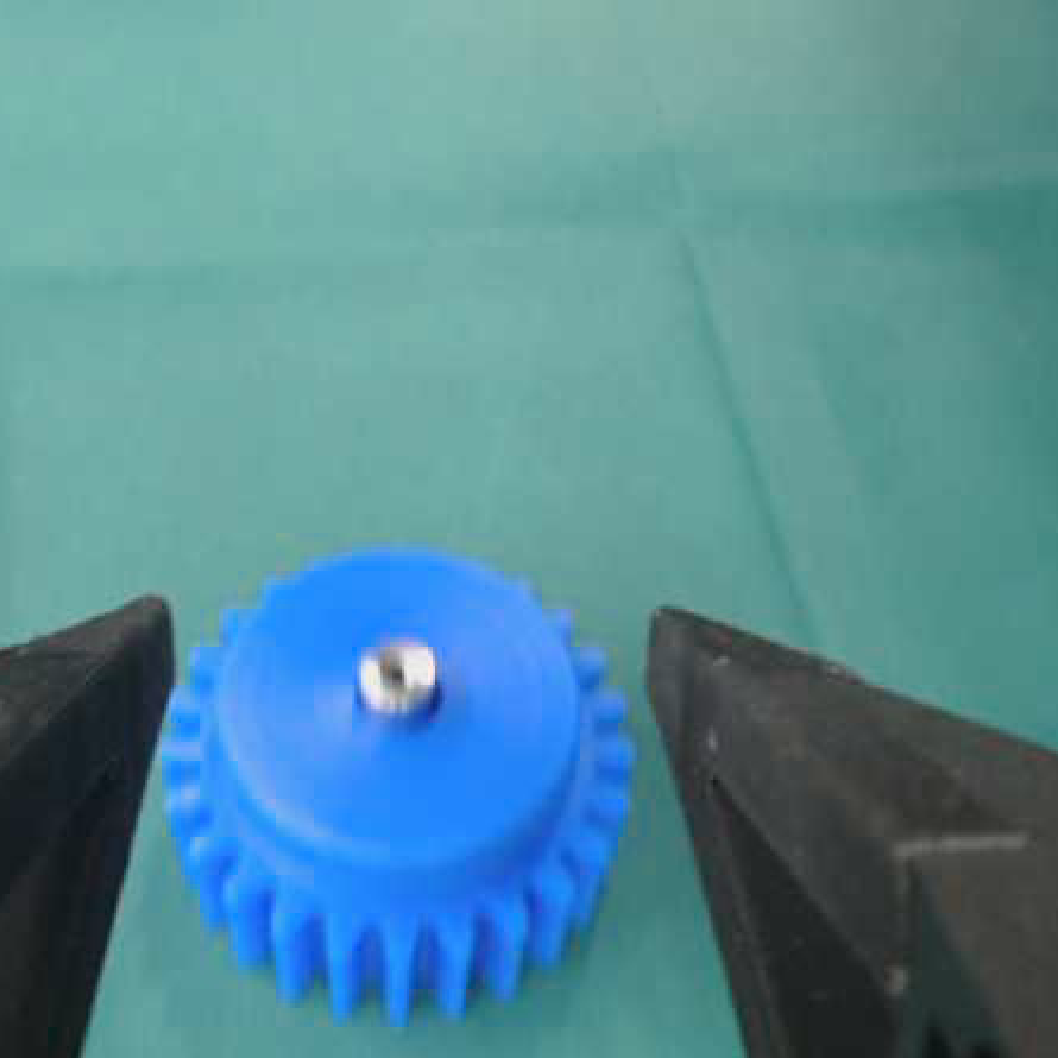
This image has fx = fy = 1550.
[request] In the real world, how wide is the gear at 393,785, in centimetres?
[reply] Around 7.8 cm.
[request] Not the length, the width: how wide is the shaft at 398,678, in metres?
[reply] Around 0.012 m.
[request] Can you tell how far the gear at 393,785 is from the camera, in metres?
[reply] Around 0.239 m.
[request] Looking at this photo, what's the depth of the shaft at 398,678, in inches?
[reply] Around 9.7 in.
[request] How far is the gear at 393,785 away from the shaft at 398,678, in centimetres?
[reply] Around 1.7 cm.
